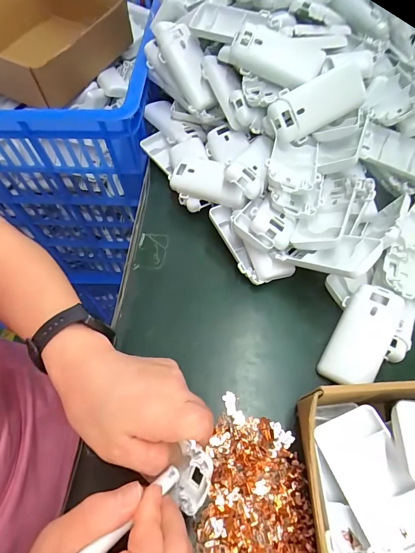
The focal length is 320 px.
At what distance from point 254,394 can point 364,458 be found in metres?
0.094

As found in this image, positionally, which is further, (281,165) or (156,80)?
(156,80)

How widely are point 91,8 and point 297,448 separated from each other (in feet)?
2.462

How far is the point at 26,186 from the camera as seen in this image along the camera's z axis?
1.613ft

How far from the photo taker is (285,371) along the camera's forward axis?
29.2cm

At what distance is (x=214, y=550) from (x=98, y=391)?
142mm

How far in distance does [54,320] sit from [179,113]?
0.292 meters

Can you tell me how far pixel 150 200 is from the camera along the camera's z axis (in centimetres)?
38.8

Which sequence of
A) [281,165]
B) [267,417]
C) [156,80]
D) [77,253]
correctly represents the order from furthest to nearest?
[77,253] > [156,80] > [281,165] > [267,417]

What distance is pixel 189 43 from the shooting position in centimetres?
36.1

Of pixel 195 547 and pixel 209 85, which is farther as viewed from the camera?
pixel 209 85

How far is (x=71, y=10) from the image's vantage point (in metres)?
0.609

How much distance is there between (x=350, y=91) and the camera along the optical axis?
0.312 metres

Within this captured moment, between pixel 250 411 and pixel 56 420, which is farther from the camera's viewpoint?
pixel 56 420

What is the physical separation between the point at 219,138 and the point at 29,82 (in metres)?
0.283

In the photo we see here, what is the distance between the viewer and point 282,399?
27.9cm

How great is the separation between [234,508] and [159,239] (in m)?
0.259

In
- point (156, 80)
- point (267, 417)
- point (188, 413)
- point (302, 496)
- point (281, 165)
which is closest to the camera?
point (188, 413)

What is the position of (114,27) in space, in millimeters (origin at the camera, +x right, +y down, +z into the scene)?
(-143, -383, 496)

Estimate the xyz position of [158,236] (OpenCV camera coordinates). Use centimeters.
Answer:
(-5.5, -4.5, 36.4)

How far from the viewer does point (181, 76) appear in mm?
377

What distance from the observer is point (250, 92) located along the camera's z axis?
0.343m

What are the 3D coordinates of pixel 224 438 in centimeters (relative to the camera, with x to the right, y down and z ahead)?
(1.4, 13.2, 26.2)
